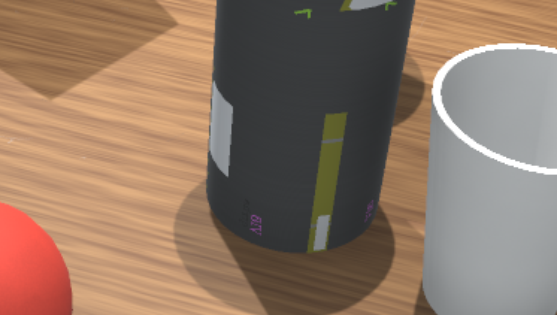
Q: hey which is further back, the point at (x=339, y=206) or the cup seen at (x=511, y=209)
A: the point at (x=339, y=206)
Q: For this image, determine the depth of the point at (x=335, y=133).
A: ~45.1 cm
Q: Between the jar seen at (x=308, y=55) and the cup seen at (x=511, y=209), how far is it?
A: ~9.1 cm
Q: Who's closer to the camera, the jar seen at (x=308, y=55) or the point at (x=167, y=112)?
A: the jar seen at (x=308, y=55)
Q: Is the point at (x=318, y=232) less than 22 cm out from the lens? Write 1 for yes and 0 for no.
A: 0
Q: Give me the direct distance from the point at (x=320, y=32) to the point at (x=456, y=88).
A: ~6.6 cm
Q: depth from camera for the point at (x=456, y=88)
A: ~45.3 cm
